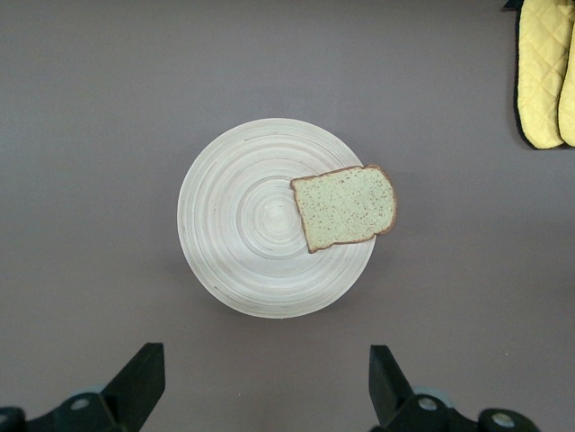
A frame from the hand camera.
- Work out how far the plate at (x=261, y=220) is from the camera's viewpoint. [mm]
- Roughly 545 mm.
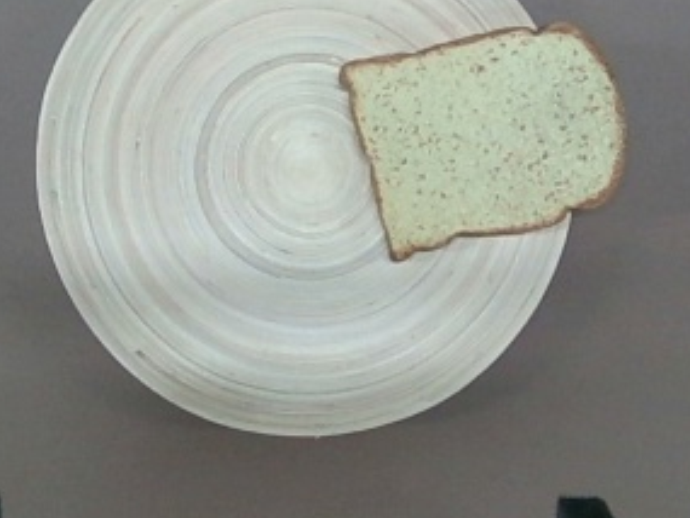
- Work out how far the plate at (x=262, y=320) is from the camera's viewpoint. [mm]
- Roughly 556 mm.
